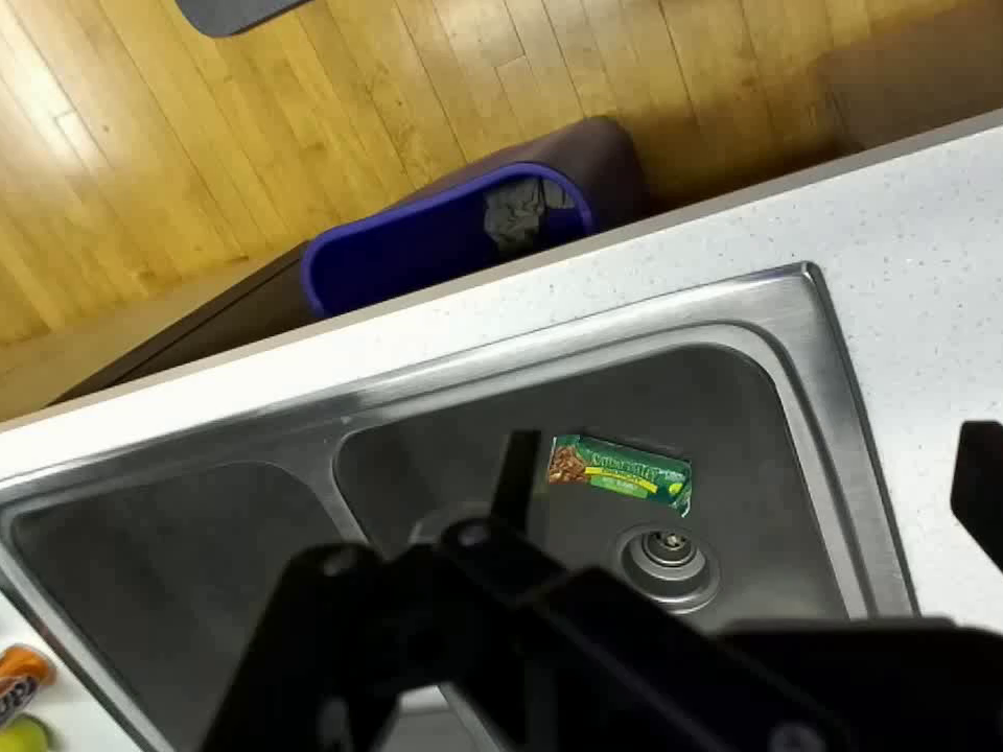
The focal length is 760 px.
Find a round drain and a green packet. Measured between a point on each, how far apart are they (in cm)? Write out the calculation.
Round drain: pixel (667, 565), depth ≈ 78.0 cm
Green packet: pixel (638, 473), depth ≈ 69.2 cm
Difference across the image ≈ 11.1 cm
Depth difference = 78.0 - 69.2 = 8.8 cm
Straight-line distance = √(difference across the image² + depth difference²) = √(11.1² + 8.8²) = 14.2 cm
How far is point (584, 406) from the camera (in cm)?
68.2
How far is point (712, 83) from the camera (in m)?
1.224
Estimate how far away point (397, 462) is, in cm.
69.0
